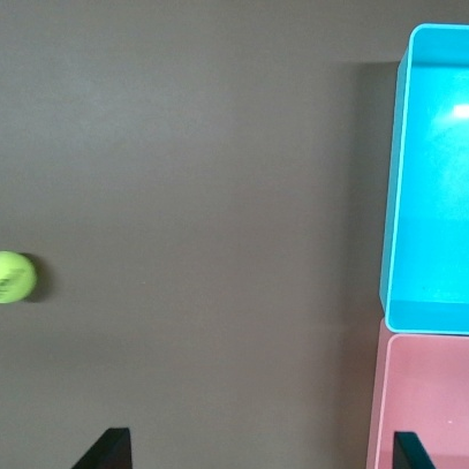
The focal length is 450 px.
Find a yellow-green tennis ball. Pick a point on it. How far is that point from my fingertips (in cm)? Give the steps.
Where the fingertips would meet: at (266, 440), depth: about 16.4 cm
Yellow-green tennis ball: at (1, 277), depth: about 55.7 cm
Forward = object depth - fingertip depth = 55.7 - 16.4 = 39.3 cm
Right of the fingertips: about -36.0 cm
Down from the fingertips: about -6.1 cm
Distance = sqrt(forward^2 + right^2 + down^2) = sqrt(39.3^2 + (-36.0)^2 + (-6.1)^2) = 53.6 cm
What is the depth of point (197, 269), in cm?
59.7
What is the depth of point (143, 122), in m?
0.56
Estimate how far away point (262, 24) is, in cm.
53.1
